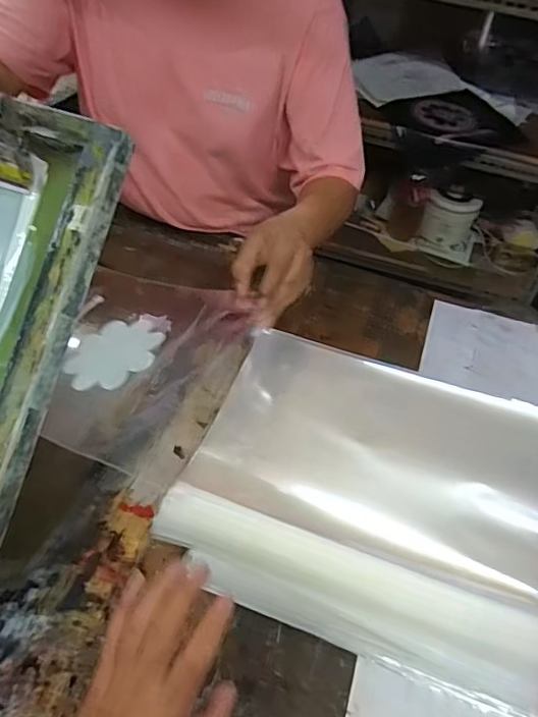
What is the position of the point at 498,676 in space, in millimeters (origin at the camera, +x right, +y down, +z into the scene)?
(195, 270, 488)

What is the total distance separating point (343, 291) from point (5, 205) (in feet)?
1.76

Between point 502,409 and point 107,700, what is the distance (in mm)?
456

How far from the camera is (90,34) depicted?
2.834 ft

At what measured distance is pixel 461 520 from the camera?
1.900 feet

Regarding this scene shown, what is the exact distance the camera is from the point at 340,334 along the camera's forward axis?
857 millimetres

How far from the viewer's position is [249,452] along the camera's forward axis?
0.64m

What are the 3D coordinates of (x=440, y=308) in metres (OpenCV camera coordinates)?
(0.276, -0.081, 0.926)

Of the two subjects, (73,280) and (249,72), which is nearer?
(73,280)

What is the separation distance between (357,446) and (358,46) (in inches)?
64.99

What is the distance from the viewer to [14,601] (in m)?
0.55

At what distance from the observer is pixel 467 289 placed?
5.553 ft

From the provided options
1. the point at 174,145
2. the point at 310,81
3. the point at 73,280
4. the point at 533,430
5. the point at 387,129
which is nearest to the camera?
the point at 73,280

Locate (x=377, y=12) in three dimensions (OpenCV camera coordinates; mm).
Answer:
(333, -1063, 1769)

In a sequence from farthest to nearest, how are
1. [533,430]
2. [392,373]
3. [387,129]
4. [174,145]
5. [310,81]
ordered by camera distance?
1. [387,129]
2. [174,145]
3. [310,81]
4. [392,373]
5. [533,430]

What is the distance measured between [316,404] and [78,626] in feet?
1.08

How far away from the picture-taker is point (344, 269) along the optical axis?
99.3cm

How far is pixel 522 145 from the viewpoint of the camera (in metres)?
1.56

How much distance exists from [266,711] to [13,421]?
33.6 cm

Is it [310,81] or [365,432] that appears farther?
[310,81]

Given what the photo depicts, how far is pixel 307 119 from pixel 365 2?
3.932 ft

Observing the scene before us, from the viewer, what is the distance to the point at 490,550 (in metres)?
0.56

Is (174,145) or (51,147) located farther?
(174,145)
